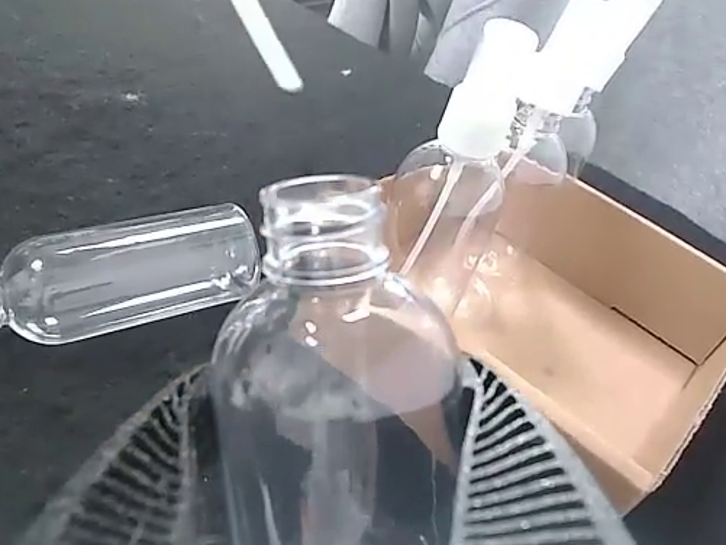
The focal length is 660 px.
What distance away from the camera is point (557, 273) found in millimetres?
346

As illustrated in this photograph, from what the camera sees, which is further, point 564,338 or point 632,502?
point 564,338

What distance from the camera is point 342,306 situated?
104 mm

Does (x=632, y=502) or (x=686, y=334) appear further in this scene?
(x=686, y=334)

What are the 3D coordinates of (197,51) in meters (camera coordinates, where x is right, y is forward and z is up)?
(-0.111, 0.439, 0.149)

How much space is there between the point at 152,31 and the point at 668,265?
35.5 centimetres

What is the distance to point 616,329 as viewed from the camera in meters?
0.323

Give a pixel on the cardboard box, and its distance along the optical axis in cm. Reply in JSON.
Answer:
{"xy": [636, 318], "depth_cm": 32.7}

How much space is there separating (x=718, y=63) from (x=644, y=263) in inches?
13.07

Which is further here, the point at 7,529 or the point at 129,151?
the point at 129,151

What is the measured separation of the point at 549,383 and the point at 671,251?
8.7 cm

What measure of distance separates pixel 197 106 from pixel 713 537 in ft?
1.091

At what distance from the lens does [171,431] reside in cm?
10.6

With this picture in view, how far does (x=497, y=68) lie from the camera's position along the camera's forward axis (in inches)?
8.40

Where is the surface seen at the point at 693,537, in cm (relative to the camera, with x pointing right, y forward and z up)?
(12.1, 24.9, -9.7)

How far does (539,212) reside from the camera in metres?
0.341

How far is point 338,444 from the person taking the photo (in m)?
0.104

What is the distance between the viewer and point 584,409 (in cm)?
28.1

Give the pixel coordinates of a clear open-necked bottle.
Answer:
(325, 361)
